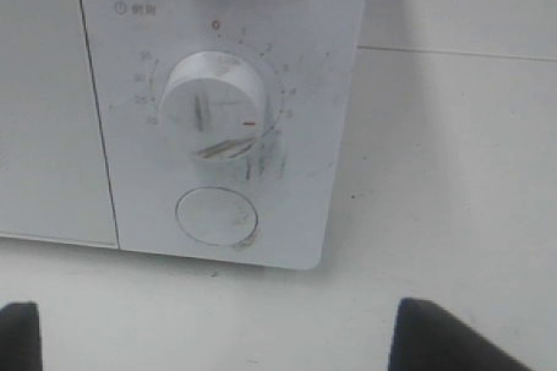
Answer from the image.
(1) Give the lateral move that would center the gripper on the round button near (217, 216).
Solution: Right 4 mm.
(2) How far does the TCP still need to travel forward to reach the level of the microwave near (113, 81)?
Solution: Around 124 mm.
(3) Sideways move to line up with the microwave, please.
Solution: Left 35 mm.
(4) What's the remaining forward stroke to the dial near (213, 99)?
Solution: Around 100 mm.
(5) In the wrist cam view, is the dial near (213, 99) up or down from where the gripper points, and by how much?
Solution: Up 26 mm.
